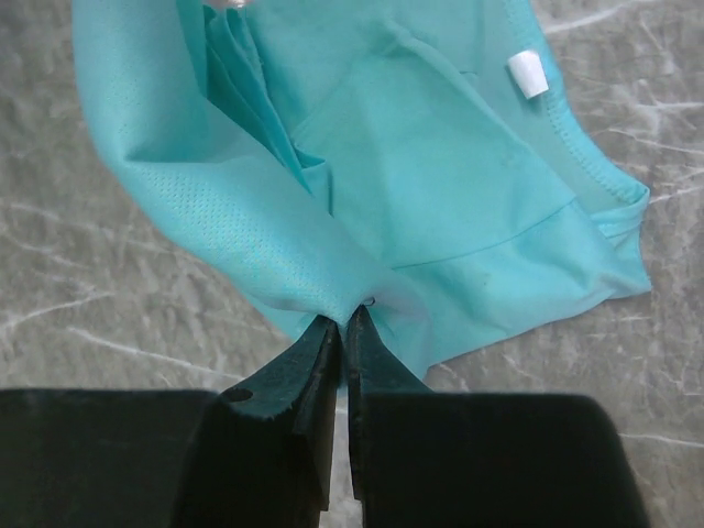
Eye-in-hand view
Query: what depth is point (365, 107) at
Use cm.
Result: It's 25.6 centimetres away.
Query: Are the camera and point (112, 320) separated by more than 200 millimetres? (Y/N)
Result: Y
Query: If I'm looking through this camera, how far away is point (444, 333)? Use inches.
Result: Close to 10.4 inches.
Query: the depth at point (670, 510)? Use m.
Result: 0.268 metres, roughly.
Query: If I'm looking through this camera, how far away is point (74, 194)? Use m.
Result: 0.301 metres or so.
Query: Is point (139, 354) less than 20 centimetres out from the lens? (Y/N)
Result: N
